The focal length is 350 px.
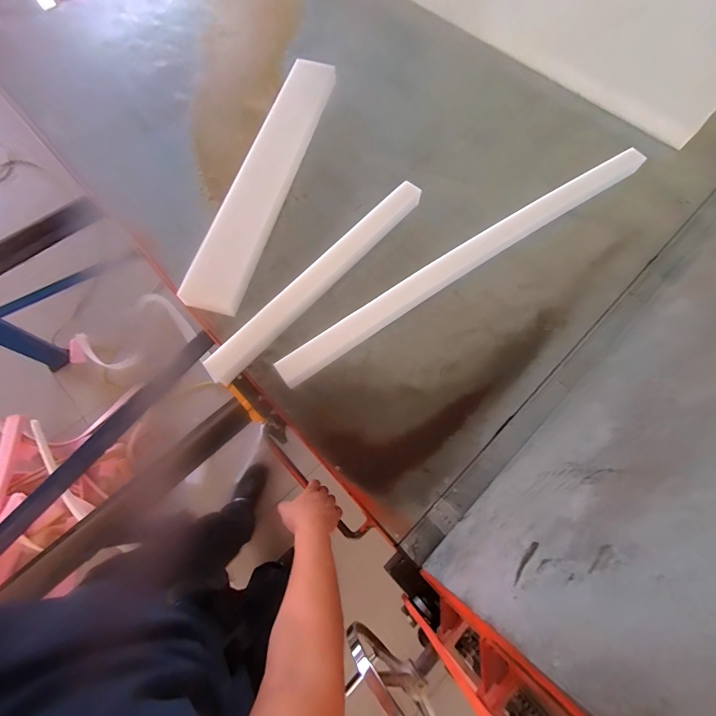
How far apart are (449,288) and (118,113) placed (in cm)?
109.7

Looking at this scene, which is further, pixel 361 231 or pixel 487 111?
pixel 487 111

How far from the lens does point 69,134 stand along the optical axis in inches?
40.79

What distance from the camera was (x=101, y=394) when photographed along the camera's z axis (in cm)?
144.3

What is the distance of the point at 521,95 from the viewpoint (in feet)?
4.046

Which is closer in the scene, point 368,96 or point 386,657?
point 386,657

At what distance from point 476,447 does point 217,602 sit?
1.760 ft

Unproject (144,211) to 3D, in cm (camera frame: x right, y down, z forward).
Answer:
(-68.3, -46.7, 113.2)

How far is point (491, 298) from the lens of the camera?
85.3 cm

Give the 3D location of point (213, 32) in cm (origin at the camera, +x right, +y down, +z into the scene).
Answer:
(-48.9, -110.0, 119.5)

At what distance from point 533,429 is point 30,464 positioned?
166.0 centimetres

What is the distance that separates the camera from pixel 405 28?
1143 mm

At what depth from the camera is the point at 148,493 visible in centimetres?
84.3

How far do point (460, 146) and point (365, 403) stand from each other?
114.0cm

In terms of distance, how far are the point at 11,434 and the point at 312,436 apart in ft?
4.300

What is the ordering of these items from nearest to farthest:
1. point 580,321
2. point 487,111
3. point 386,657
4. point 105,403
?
point 386,657 < point 580,321 < point 487,111 < point 105,403

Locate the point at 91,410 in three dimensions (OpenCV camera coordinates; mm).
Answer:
(-1074, 211, 1424)

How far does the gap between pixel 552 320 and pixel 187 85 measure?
123.2cm

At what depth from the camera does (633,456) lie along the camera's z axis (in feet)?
1.232

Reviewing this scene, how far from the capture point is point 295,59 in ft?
3.656

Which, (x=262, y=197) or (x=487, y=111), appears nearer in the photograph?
(x=262, y=197)

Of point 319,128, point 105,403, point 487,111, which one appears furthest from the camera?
point 105,403

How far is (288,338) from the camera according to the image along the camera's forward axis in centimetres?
82.0
